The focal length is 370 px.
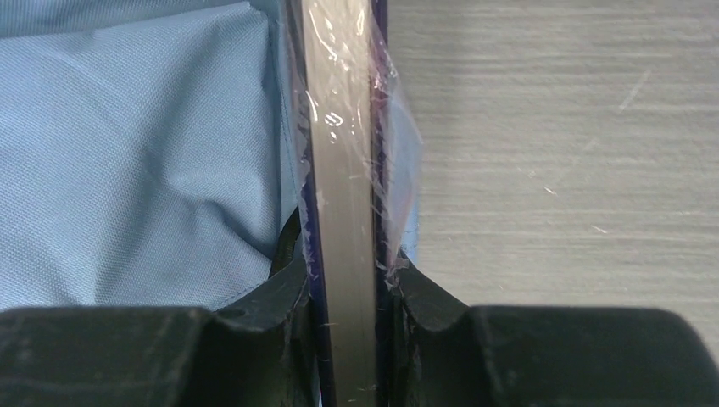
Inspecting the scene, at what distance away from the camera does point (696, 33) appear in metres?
0.228

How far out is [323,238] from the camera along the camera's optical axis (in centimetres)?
8.3

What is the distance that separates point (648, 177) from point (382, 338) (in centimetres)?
25.5

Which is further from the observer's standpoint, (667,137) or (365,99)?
(667,137)

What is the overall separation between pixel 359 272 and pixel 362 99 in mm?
39

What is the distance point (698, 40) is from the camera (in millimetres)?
229

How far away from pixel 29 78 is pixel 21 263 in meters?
0.118

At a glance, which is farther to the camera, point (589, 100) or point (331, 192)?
point (589, 100)

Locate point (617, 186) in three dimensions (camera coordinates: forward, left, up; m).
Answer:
(0.254, -0.179, 0.013)

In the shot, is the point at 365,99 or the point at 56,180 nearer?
the point at 365,99

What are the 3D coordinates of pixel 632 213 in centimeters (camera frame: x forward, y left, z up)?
(25.8, -19.2, -0.6)

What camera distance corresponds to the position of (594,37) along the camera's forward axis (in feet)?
0.755

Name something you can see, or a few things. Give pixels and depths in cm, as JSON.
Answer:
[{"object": "plastic-wrapped book", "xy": [339, 153], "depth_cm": 7.7}]

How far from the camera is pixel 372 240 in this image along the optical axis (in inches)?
3.29

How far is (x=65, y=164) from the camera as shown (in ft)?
0.769

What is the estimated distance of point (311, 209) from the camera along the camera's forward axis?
0.266 feet

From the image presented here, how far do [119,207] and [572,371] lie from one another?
0.895 feet

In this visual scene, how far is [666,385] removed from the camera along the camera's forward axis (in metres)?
0.031
